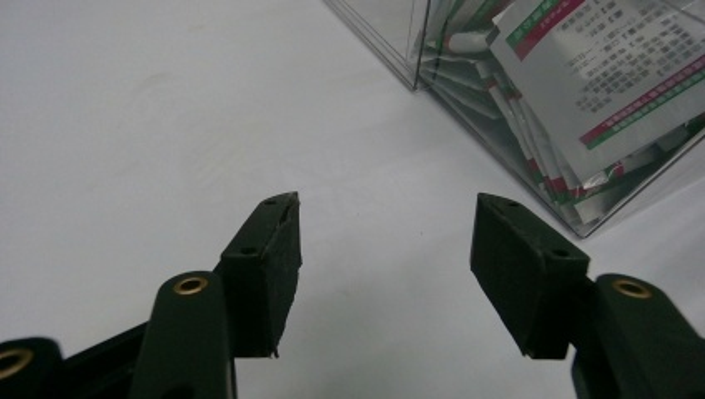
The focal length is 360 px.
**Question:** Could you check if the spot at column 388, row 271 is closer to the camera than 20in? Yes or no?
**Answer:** yes

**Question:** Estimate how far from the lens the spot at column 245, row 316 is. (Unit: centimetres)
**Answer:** The depth is 7.4cm.

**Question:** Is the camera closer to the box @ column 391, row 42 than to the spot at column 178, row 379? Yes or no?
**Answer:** no

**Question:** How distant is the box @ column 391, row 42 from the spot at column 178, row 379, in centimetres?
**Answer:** About 26.6cm, straight-line.

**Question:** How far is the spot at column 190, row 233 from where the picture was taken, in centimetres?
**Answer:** The spot at column 190, row 233 sits about 17.3cm away.

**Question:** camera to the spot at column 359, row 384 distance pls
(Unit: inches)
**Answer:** Close to 5.3in.

